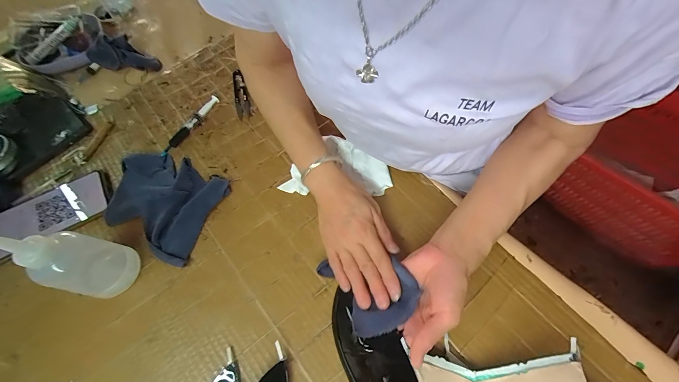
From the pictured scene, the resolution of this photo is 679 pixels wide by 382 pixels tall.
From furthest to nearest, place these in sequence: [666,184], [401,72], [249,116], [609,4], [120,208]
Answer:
[666,184] > [249,116] > [120,208] > [401,72] > [609,4]

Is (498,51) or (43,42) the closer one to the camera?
(498,51)

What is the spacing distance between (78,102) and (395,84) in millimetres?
580

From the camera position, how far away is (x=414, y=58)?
8.58 inches

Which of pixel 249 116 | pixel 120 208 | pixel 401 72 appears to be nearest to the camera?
pixel 401 72

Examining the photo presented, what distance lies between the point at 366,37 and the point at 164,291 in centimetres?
37.1

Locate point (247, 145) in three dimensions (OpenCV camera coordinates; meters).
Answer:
(-0.145, -0.072, 0.462)

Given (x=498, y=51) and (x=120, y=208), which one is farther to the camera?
(x=120, y=208)

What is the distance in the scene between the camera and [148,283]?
37.3 cm

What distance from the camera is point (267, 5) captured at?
0.257 m

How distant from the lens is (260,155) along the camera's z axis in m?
0.451

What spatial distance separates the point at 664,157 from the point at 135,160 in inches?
70.45

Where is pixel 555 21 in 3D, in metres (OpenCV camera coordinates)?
(0.130, -0.102, 0.176)

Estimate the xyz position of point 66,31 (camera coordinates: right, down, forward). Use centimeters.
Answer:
(-47.9, -27.9, 51.3)

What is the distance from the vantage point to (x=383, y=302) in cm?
32.3

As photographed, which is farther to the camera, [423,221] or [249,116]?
[249,116]

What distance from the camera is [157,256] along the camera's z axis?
1.266 ft

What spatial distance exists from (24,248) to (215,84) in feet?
1.154

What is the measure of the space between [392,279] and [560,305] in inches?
8.16

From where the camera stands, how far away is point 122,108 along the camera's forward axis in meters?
0.502

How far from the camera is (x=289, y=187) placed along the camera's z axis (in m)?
0.425

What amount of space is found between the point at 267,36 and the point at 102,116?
338mm

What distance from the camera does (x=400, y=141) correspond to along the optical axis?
0.314 m
